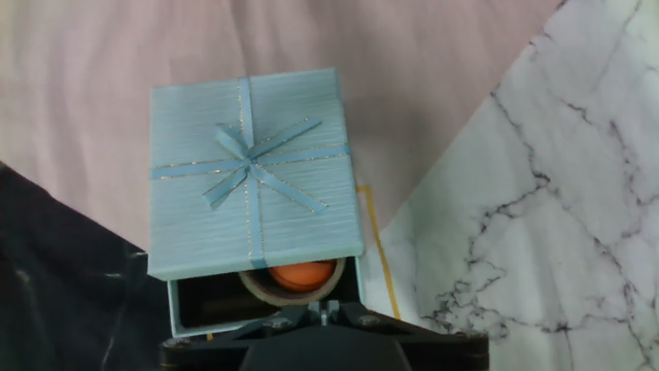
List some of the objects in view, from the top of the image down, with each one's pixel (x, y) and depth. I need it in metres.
- pink cloth: [76, 76]; 0.431 m
- light blue gift box: [253, 172]; 0.354 m
- orange ball: [306, 277]; 0.377 m
- beige tape roll: [258, 282]; 0.369 m

